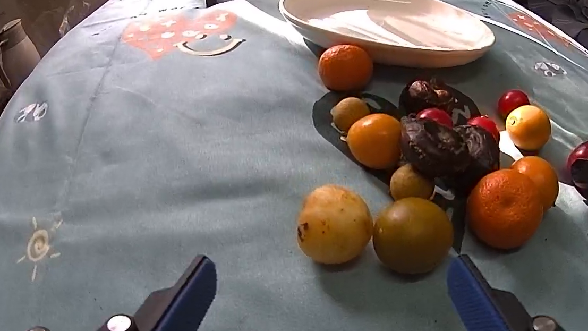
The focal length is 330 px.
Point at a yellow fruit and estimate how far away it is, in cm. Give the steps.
Pixel: (333, 225)
Edge pixels: (335, 185), (335, 265)
Size in the image = 265 - 185 = 80 px
Actual size ~ 3.9 cm
Distance from the camera = focal length * actual size / size in the image = 330 * 3.9 / 80 = 16.1 cm
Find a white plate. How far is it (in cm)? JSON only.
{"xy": [386, 25], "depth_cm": 38.2}
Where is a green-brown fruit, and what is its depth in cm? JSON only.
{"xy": [412, 235], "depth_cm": 14.7}
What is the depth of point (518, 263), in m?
0.163
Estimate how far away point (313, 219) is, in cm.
14.9
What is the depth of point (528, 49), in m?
0.369
